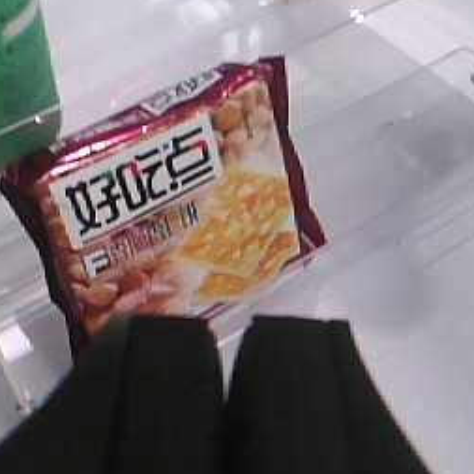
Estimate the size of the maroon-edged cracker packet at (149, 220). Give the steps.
Real span ≈ 13.6 cm
Edges: (46, 268), (294, 154)
Span in the image = √((294 - 46)² + (268 - 154)²) = 273 px
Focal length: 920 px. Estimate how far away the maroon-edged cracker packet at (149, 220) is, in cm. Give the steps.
Distance from the camera = focal length · real span / span in the image = 920 · 13.6 / 273 = 45.8 cm
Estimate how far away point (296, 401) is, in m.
0.095
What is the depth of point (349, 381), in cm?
10.1
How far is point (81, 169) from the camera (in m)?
0.389
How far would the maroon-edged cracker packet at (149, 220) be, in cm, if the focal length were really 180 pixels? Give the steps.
Distance from the camera = focal length · real span / span in the image = 180 · 13.6 / 273 = 9.0 cm
